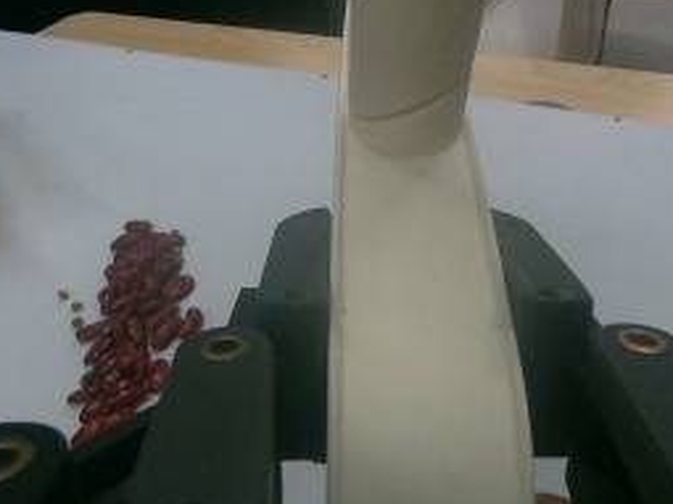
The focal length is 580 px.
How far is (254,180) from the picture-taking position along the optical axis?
13.22 inches

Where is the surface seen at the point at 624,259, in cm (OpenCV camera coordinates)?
(12.8, 0.4, 25.1)

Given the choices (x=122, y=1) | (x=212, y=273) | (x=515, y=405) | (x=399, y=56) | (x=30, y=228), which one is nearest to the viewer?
(x=515, y=405)

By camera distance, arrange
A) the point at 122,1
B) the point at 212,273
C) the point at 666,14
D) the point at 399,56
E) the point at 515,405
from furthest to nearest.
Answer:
the point at 666,14 > the point at 122,1 > the point at 212,273 > the point at 399,56 > the point at 515,405

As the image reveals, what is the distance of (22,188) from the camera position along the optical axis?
0.367m

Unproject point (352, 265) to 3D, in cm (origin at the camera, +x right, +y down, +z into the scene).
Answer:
(0.2, 0.2, 8.6)

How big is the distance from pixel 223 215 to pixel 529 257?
9.72 inches

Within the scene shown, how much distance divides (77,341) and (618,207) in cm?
26.3

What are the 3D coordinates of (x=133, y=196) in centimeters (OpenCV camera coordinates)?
(-11.9, -3.3, 34.3)

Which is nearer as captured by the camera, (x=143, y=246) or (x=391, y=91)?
(x=391, y=91)

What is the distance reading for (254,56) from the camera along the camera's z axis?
50.4 cm

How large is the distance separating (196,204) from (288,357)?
0.261 m

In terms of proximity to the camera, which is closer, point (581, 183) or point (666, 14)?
point (581, 183)

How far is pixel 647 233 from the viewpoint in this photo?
260 mm

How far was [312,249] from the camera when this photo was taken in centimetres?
9.5

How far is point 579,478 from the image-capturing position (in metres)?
0.075

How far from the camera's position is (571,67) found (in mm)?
420

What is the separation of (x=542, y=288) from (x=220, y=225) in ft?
0.817

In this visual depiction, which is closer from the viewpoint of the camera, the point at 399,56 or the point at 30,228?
the point at 399,56

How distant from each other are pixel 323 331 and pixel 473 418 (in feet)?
0.076

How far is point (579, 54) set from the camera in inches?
56.58

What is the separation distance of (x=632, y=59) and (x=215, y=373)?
78.51 inches

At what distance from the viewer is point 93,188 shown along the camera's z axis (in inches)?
13.99
